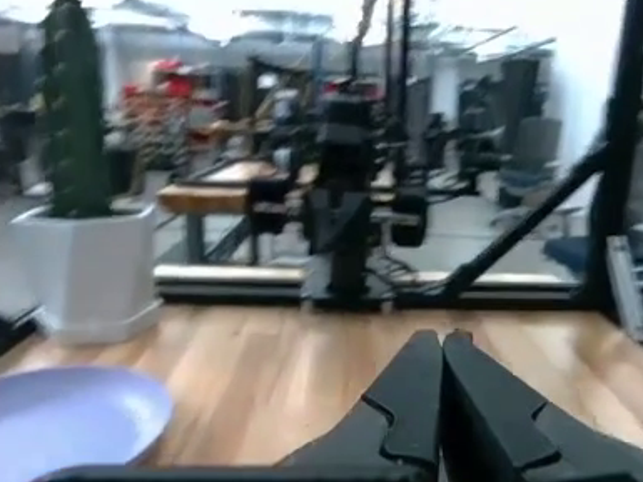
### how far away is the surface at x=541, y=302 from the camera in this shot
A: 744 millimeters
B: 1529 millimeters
A

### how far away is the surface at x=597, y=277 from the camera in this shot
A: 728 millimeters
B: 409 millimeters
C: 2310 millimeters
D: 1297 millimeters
A

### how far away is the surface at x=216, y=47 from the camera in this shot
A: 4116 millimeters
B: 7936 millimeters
A

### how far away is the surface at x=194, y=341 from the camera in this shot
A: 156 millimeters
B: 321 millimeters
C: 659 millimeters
C

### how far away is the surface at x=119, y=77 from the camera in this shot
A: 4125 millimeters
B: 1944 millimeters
A

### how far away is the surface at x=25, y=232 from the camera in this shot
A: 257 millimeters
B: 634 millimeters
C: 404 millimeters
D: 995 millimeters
B

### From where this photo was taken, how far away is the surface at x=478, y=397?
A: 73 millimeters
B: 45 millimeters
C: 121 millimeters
A

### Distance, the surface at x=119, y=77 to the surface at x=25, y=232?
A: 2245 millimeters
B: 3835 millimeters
B

